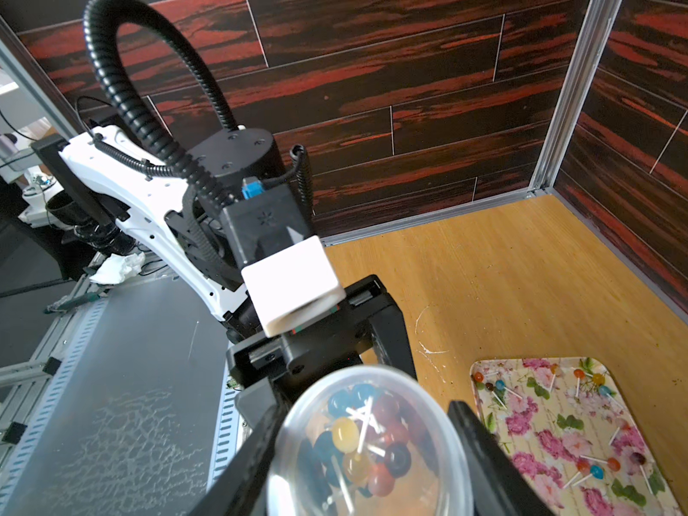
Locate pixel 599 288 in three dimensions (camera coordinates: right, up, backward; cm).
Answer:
(50.3, -5.6, -54.0)

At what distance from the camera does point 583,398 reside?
0.431 m

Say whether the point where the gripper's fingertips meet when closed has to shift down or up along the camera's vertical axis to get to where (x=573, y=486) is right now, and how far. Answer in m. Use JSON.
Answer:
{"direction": "down", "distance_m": 0.235}

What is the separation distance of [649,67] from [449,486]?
2.440ft

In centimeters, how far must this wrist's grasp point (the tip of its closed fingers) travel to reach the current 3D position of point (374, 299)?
8.8

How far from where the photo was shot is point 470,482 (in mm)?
65

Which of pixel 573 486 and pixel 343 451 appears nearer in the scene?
pixel 343 451

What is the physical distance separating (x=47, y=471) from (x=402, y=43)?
0.947 metres

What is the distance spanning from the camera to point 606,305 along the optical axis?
1.697 ft

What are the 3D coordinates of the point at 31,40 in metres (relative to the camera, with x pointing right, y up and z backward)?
(-0.490, 0.319, -0.479)

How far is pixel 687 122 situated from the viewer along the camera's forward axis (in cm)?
43.1

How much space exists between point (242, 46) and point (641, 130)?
2.437ft

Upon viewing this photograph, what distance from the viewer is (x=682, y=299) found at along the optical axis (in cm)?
49.2

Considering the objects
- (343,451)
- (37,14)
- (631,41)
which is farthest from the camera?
(631,41)

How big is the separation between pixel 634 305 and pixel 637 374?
13.6cm

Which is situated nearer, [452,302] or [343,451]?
[343,451]

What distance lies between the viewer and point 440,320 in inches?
22.22

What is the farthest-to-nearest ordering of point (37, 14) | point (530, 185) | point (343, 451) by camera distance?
point (530, 185) > point (37, 14) > point (343, 451)

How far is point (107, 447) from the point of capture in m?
0.528

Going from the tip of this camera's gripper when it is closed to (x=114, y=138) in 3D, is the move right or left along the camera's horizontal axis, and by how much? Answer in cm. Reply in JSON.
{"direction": "left", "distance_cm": 24.8}

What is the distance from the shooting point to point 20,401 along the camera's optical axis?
628 millimetres

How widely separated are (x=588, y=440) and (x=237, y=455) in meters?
0.535

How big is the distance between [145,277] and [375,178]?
65.6cm

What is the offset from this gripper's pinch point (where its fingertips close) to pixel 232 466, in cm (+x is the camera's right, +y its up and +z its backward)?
(-3.2, 0.4, 2.6)

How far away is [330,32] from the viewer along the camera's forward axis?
512mm

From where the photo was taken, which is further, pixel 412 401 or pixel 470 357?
pixel 470 357

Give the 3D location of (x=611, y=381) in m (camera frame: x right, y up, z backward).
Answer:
(0.419, -0.180, -0.430)
